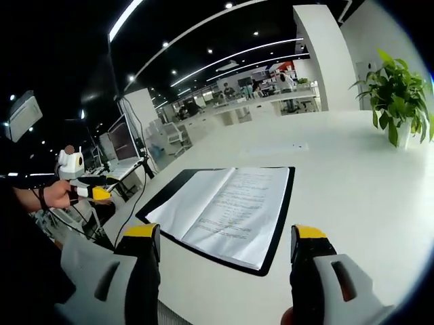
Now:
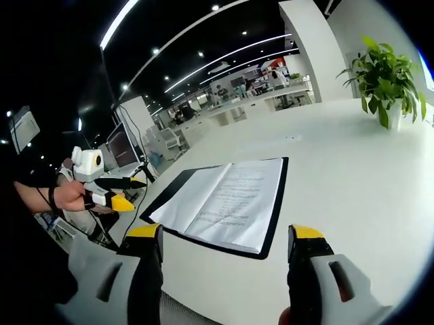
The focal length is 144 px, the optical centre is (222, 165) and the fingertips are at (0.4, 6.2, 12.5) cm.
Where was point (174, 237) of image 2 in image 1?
[171, 243]
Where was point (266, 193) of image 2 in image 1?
[271, 205]
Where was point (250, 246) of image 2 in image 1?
[251, 262]
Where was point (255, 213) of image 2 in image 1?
[258, 225]
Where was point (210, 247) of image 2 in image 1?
[208, 258]
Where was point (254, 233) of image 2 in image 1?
[256, 249]
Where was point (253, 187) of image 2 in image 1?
[258, 197]
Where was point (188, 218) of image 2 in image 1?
[186, 223]
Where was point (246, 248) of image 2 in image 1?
[246, 263]
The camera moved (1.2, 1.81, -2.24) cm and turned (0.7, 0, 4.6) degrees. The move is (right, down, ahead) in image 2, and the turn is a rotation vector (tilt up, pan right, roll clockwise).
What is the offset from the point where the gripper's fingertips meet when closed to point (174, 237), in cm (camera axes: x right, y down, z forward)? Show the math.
Same point in image 1: (171, 243)
Lens distortion: too large to triangulate
Depth by eye ≈ 31.3 cm
Right of the camera ≈ -12.0 cm
Down from the camera ≈ 18.2 cm
From the fingertips = (right, down, depth) − fingertips = (-12.0, 18.2, 31.3) − (0.4, 6.2, 12.5) = (-12.4, 12.0, 18.8) cm
Between the fingers? no
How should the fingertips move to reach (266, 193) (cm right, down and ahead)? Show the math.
Same point in image 1: (271, 205)
Lens distortion: too large to triangulate
Depth by eye ≈ 31.6 cm
Right of the camera ≈ 10.2 cm
Down from the camera ≈ 6.4 cm
From the fingertips = (right, down, depth) − fingertips = (10.2, 6.4, 31.6) − (0.4, 6.2, 12.5) = (9.8, 0.2, 19.1) cm
Between the fingers? no
